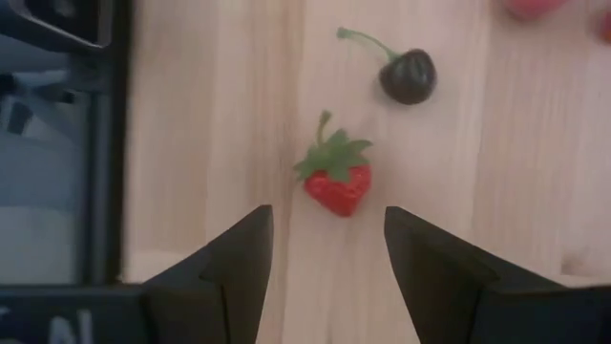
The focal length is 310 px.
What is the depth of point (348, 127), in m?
0.163
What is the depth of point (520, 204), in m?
0.157
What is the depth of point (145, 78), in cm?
17.2
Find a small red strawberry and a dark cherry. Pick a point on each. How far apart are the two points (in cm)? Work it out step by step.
Small red strawberry: at (334, 170), depth ≈ 14.4 cm
Dark cherry: at (408, 75), depth ≈ 14.0 cm
Gap across the image ≈ 5.5 cm
Depth gap = 14.4 - 14.0 = 0.4 cm
Distance = √(gap across the image² + depth gap²) = √(5.5² + 0.4²) = 5.5 cm
